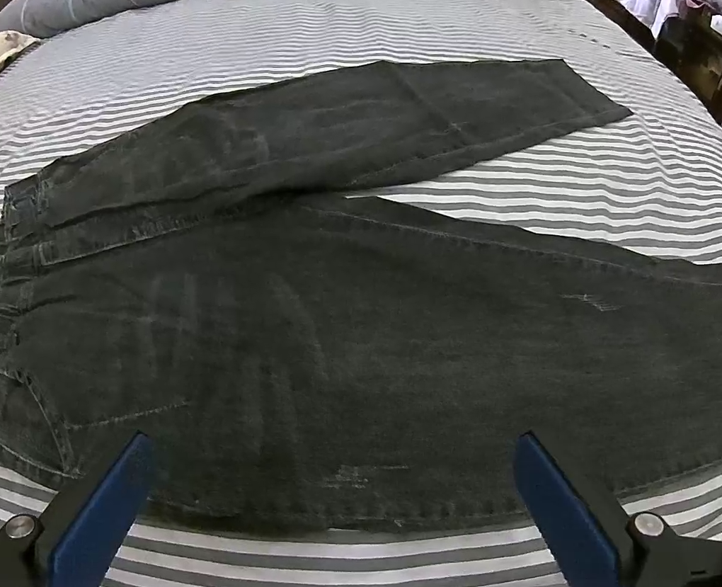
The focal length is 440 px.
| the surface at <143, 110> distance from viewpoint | 47.8 cm. |
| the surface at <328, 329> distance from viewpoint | 29.7 cm. |
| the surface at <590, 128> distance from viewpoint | 44.9 cm. |
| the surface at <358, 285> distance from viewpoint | 31.7 cm. |
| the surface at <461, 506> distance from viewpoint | 24.0 cm. |
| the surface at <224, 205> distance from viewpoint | 35.0 cm. |
